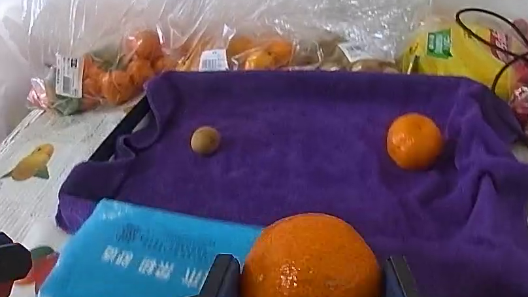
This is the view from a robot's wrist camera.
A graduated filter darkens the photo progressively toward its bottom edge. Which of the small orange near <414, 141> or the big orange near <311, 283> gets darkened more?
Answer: the big orange
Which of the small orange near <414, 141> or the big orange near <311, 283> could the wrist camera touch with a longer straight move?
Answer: the small orange
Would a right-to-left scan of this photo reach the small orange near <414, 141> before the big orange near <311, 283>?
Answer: yes
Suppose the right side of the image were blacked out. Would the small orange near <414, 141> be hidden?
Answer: yes
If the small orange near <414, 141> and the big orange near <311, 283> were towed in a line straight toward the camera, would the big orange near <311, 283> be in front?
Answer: yes
